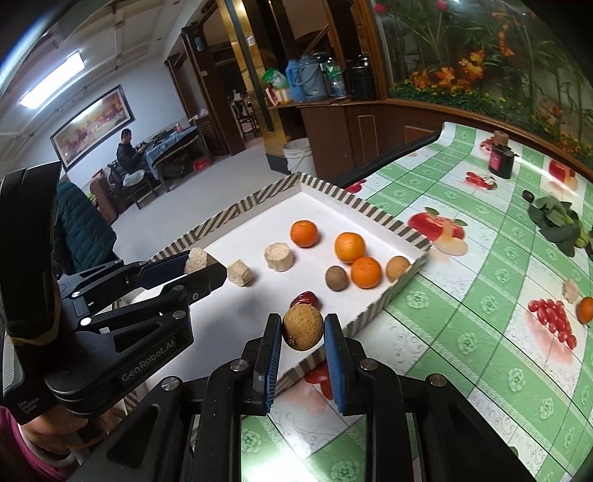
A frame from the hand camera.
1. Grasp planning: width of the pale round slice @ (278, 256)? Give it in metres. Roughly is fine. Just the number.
0.03
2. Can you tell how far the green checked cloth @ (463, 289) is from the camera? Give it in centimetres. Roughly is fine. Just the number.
19
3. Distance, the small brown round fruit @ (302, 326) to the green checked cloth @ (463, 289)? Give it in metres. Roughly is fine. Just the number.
0.19
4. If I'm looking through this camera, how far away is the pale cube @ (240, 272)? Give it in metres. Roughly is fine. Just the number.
0.23
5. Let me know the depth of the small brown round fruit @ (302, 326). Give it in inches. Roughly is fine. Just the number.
4
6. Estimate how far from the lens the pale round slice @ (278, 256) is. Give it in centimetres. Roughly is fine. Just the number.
25
